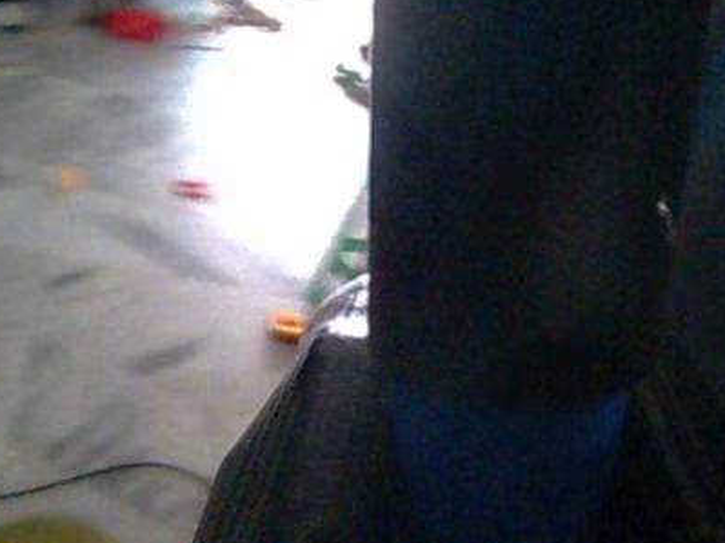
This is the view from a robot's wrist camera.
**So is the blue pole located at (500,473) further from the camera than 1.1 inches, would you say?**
Yes

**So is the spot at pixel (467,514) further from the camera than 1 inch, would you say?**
Yes

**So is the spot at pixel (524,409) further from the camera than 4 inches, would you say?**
No

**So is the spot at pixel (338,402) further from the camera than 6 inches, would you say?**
No

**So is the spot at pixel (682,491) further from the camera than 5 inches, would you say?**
No

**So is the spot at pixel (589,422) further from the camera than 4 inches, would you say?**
No

